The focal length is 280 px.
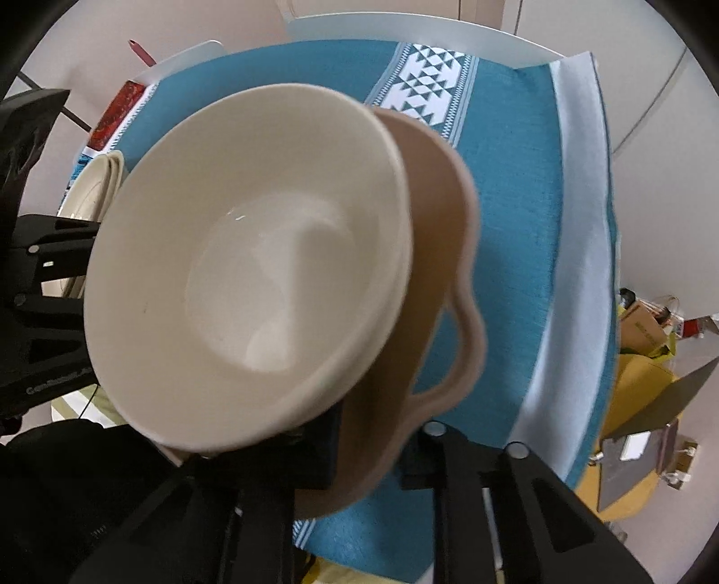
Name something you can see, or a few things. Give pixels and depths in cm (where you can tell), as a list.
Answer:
- white bowls [252,270]: 11.6 cm
- brown dish [432,288]
- blue cloth [517,189]: 13.4 cm

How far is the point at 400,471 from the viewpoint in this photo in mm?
66

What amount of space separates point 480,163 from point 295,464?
0.572 ft

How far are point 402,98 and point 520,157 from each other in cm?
9.3

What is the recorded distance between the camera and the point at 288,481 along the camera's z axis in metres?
0.058

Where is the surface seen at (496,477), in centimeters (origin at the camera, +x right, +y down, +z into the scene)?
(3.9, 5.0, 6.1)

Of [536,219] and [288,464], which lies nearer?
[288,464]

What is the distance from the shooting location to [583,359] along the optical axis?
0.083 meters

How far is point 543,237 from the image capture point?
0.419ft

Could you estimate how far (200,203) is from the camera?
0.104 meters

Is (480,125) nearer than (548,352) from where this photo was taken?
No

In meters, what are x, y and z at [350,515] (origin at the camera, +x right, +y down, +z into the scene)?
(-0.005, 0.114, 0.117)

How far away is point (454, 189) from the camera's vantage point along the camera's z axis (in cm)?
7.5

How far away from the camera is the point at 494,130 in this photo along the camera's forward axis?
0.142 meters

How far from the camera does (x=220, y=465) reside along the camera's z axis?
6.0 cm

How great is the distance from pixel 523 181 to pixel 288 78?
0.700ft

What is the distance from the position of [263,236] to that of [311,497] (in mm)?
106

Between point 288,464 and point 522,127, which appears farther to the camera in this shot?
point 522,127
